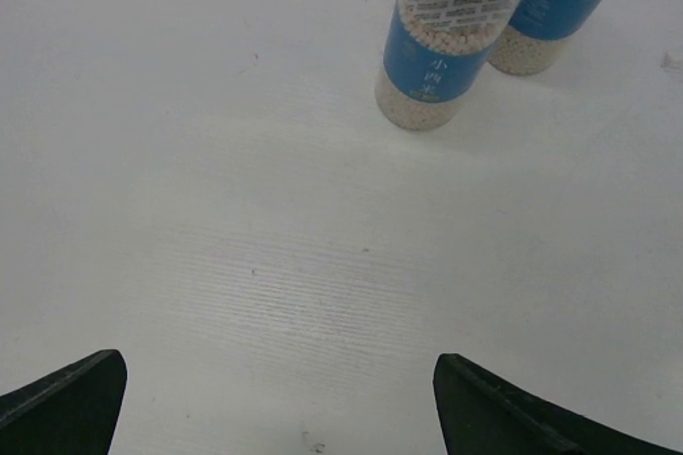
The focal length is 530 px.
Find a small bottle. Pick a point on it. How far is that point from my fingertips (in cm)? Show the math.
Where the fingertips would meet: at (278, 363), depth ≈ 14.9 cm
Small bottle: at (451, 16), depth ≈ 23.8 cm
Forward = object depth − fingertip depth = 23.8 − 14.9 = 8.9 cm
Right of the fingertips ≈ 7.6 cm
Down from the fingertips ≈ -14.9 cm
Total distance = √(forward² + right² + down²) = √(8.9² + 7.6² + (-14.9)²) = 18.9 cm
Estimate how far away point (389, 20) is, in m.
0.362
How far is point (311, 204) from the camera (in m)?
0.344
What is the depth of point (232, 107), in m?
0.354
